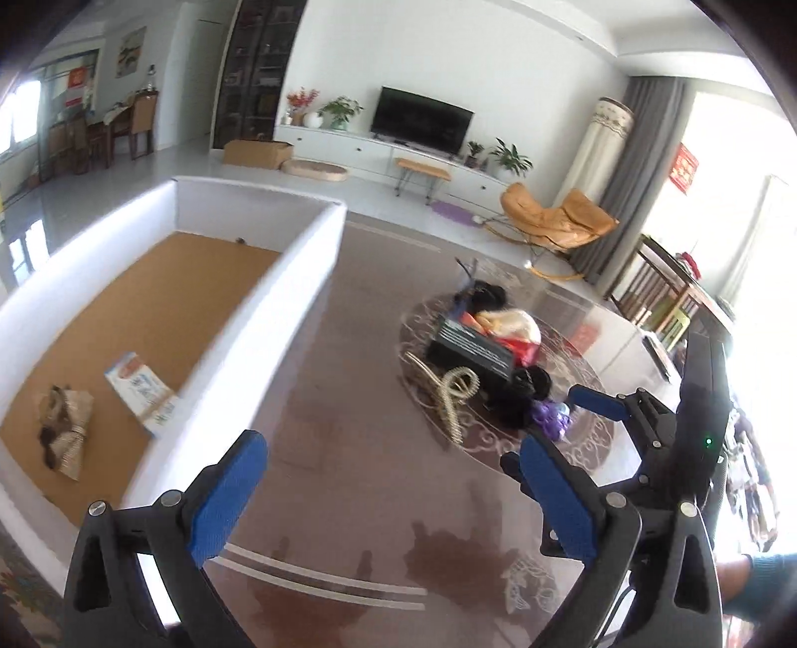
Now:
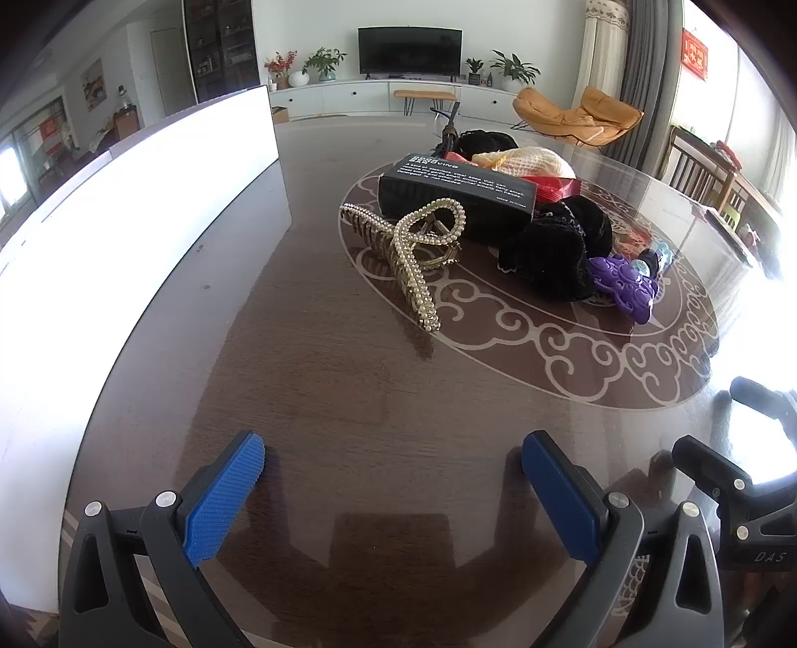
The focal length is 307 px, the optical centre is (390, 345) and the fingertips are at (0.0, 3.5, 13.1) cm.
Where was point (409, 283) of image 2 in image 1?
[447, 417]
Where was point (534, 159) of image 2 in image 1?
[516, 325]
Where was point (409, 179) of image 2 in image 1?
[447, 345]
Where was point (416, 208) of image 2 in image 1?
[450, 367]
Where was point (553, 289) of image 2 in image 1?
[511, 422]
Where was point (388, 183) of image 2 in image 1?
[436, 344]
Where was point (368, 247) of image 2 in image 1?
[418, 381]
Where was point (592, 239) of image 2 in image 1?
[538, 393]
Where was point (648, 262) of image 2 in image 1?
[569, 405]
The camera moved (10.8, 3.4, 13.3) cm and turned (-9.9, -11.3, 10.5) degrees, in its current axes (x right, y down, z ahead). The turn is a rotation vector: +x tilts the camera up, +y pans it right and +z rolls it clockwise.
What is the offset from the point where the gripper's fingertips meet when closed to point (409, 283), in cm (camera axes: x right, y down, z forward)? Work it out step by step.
Same point in image 1: (447, 417)
Lens distortion: small
Corrected for the turn = (447, 417) rotated by (9.9, 11.3, -10.5) degrees = (519, 348)
Disparity in x = 519 - 409 = 110 px
Pixels from centre = 519 - 390 = 129 px
Depth = (focal length * move right - pixels from centre * move ahead) / disparity = (307 * 10.8 - 129 * 13.3) / 110 = (3315.6 - 1715.7) / 110 = 1599.9 / 110 = 14.5 cm
Right of the camera = (x - centre x) * depth / focal length = (409 - 390) * 14.5 / 307 = 0.9 cm
Down from the camera = (y - centre y) * depth / focal length = (283 - 345) * 14.5 / 307 = -2.9 cm
Offset = (right, down, depth) - fingertips = (0.9, -2.9, 14.5) - (0.0, 3.5, 13.1) = (0.9, -6.4, 1.4) cm
Between the fingers? no
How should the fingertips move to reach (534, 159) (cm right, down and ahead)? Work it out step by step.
Same point in image 1: (516, 325)
Lens distortion: too large to triangulate
Estimated depth ~ 21.3 cm
Right of the camera ~ 12.8 cm
Down from the camera ~ -16.5 cm
Offset = (right, down, depth) - fingertips = (12.8, -16.5, 21.3) - (0.0, 3.5, 13.1) = (12.8, -20.0, 8.2) cm
Between the fingers? no
